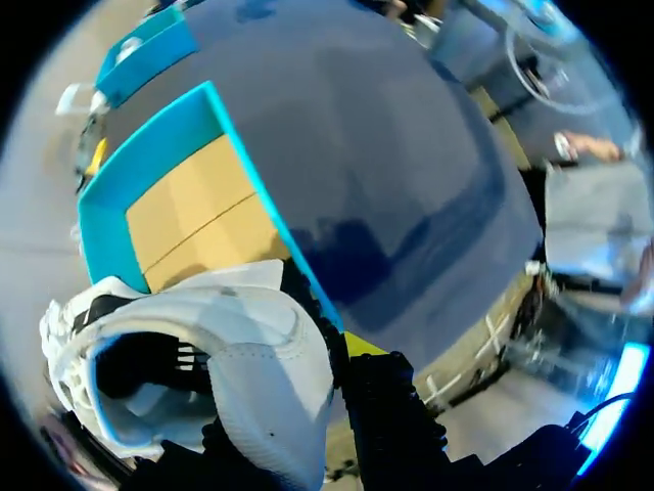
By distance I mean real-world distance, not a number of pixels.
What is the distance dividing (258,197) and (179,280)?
20.2 cm

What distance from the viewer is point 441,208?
37.2 cm

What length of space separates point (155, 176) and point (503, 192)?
780 mm

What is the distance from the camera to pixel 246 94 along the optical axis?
342 millimetres

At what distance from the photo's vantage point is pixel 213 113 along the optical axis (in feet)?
0.865

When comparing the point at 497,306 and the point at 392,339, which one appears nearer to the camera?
the point at 392,339

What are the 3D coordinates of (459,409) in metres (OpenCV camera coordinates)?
(0.986, 1.173, 1.029)

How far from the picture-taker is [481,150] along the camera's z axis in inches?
15.51

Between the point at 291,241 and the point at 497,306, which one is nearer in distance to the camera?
the point at 291,241

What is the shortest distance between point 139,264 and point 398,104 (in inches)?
24.62

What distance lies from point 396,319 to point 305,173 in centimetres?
29.9

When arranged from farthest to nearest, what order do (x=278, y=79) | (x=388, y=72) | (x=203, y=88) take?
(x=388, y=72)
(x=278, y=79)
(x=203, y=88)

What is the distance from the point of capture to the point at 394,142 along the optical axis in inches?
14.46

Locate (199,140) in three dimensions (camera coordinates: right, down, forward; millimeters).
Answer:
(-227, -198, 306)

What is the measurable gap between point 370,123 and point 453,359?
1538 mm

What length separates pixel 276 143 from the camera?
34.4cm

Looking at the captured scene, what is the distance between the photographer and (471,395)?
1152mm

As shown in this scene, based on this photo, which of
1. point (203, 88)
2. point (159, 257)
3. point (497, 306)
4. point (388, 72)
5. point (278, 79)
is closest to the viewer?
point (203, 88)

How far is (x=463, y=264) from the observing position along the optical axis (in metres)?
0.373

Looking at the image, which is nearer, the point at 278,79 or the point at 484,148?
the point at 278,79

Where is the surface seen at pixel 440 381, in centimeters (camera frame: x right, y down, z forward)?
(82.4, 93.2, 117.2)

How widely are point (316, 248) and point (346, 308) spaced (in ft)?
0.365

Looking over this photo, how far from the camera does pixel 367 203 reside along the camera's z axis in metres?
0.356
